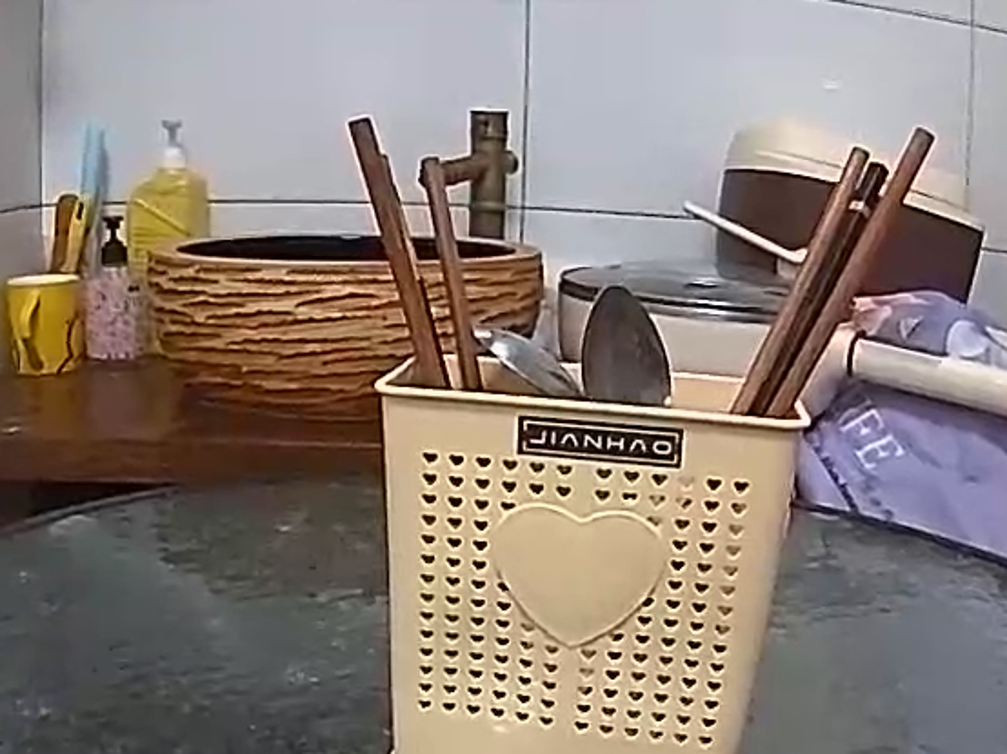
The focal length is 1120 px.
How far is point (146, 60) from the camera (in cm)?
125.9
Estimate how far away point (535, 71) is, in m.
1.245
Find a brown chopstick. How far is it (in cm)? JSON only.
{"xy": [426, 337], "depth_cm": 40.0}
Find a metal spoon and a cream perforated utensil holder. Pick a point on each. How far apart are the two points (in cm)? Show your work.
Metal spoon: at (628, 369), depth ≈ 38.6 cm
Cream perforated utensil holder: at (588, 558), depth ≈ 36.0 cm
Gap across the image ≈ 6.9 cm
Depth gap = 38.6 - 36.0 = 2.6 cm
Distance = √(gap across the image² + depth gap²) = √(6.9² + 2.6²) = 7.4 cm
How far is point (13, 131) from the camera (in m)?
1.193
